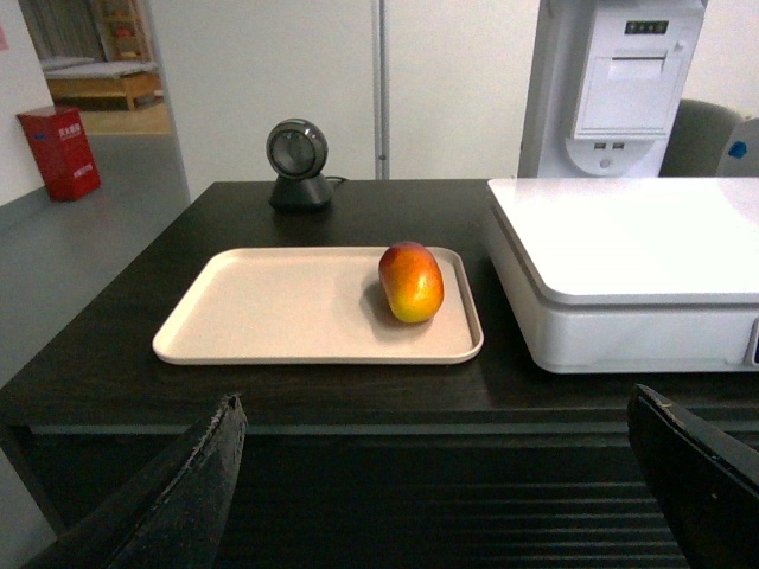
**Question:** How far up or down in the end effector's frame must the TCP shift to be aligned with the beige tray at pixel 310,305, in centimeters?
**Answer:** You'd move 19.5 cm down.

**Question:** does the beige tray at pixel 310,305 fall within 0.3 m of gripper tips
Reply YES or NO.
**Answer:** NO

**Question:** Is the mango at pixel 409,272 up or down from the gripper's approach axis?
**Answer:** Move the gripper down.

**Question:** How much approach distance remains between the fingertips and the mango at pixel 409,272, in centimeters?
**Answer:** About 32.9 cm along the axis.

